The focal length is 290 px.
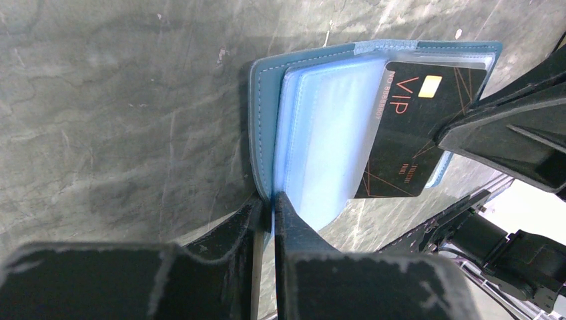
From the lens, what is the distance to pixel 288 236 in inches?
3.46

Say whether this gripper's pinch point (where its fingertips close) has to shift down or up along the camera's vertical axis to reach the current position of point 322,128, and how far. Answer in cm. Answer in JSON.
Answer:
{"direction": "up", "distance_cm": 3.3}

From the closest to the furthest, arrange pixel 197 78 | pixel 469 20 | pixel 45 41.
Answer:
pixel 45 41
pixel 197 78
pixel 469 20

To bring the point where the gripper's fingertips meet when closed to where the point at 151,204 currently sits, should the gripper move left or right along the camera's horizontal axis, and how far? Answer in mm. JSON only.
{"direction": "left", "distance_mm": 47}

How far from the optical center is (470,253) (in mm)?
428

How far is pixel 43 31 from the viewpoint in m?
0.07

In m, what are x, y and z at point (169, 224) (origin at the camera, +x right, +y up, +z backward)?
(-0.050, -0.028, -0.127)

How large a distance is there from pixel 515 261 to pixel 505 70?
0.883 ft

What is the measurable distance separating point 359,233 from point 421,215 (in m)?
0.13

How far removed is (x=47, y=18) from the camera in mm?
70

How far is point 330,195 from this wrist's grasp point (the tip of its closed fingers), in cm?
3.8

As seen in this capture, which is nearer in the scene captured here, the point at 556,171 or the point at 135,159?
the point at 135,159

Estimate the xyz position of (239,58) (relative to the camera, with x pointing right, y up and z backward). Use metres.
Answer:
(-0.015, 0.038, -0.105)

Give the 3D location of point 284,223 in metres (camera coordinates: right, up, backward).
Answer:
(0.001, -0.021, -0.099)

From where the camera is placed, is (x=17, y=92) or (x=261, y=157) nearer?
(x=17, y=92)

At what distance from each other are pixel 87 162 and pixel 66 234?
0.099 ft

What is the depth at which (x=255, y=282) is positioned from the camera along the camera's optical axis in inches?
3.97

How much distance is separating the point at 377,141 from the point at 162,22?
0.12 m

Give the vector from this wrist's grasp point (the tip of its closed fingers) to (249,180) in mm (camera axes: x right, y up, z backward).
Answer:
(-10, 8, 8)

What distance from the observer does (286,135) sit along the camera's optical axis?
0.12 meters

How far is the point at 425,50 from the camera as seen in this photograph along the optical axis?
0.439 ft

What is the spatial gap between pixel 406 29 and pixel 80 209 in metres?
0.17

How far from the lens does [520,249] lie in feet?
1.28

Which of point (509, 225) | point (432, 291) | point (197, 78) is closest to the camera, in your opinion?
point (432, 291)

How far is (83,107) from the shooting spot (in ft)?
0.28

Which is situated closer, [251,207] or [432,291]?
[432,291]

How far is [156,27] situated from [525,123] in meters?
0.18
